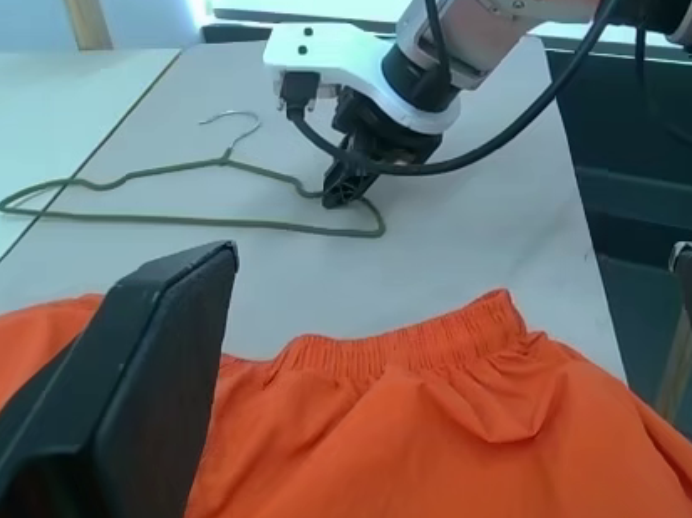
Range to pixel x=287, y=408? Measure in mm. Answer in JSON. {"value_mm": 283}
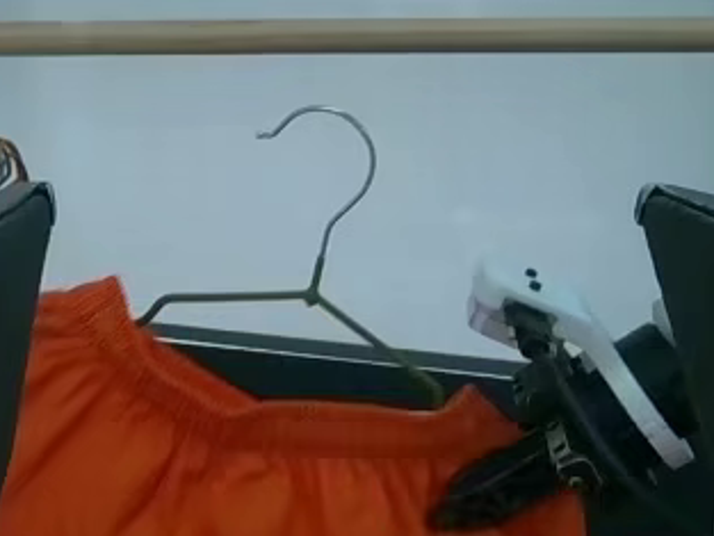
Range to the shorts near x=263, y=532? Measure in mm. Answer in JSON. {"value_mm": 402}
